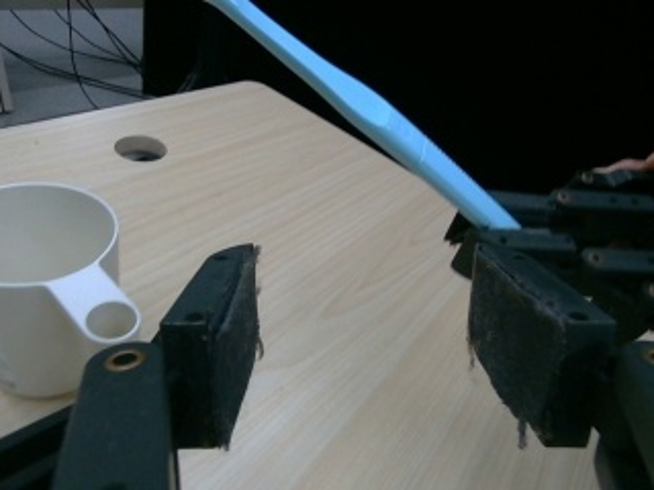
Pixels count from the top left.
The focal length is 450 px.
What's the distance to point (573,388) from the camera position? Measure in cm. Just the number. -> 7.0
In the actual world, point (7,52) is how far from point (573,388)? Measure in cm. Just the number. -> 229.1
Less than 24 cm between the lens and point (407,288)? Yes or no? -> No
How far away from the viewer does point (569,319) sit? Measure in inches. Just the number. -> 2.6
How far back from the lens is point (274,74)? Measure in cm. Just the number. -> 128.1
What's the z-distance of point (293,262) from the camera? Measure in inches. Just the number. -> 15.1
